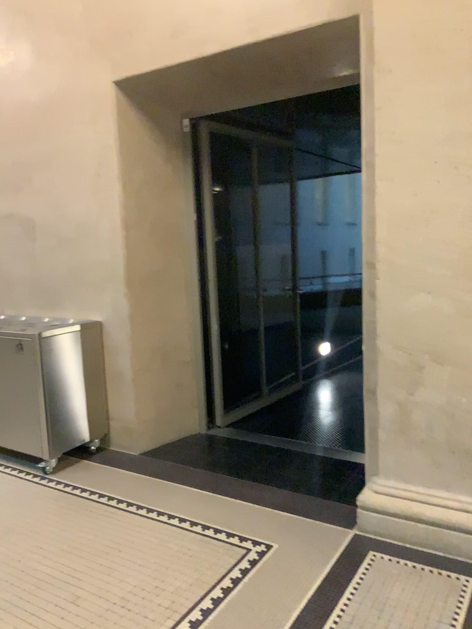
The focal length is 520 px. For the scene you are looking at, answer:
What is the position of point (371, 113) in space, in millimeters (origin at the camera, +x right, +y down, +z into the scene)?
(689, -984, 2645)

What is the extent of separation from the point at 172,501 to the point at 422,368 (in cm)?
169

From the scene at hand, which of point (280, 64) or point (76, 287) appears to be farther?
point (76, 287)

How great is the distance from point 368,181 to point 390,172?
171 mm

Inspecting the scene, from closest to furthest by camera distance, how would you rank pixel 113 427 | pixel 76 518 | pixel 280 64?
pixel 76 518
pixel 280 64
pixel 113 427

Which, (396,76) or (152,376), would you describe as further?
(152,376)

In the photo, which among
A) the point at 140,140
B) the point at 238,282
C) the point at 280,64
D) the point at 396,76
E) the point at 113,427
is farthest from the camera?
the point at 238,282

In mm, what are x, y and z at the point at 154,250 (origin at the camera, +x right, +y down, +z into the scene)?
(-594, -423, 3881)

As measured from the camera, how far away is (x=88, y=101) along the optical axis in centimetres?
382

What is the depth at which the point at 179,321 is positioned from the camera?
4.13 m

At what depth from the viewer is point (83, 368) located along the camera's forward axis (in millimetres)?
3930

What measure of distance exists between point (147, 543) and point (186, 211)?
2.43m

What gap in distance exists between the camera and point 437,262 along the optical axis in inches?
97.3

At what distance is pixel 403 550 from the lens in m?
2.57

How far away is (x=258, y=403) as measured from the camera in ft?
15.9

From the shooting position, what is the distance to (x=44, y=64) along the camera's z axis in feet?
13.2

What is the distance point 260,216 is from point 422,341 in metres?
2.58

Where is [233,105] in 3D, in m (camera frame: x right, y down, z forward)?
(-0.01, -1.46, 3.79)

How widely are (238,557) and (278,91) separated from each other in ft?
9.31

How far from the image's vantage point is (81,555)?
264cm

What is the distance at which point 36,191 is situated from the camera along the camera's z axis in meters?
4.24

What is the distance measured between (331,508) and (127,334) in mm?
1864
